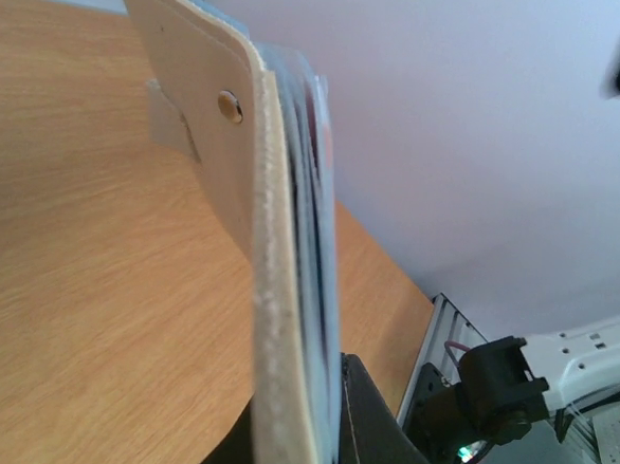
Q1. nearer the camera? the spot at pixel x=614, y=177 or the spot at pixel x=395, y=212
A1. spot at pixel x=614, y=177

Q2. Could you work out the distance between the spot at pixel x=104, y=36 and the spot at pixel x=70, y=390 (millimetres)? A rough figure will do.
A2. 513

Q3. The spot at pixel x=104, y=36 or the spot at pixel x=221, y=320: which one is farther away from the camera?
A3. spot at pixel x=104, y=36

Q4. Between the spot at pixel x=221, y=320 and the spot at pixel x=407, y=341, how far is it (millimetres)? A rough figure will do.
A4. 304

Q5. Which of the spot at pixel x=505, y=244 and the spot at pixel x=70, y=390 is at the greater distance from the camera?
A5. spot at pixel x=505, y=244

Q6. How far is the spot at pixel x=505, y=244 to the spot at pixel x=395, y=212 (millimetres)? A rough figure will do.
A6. 188

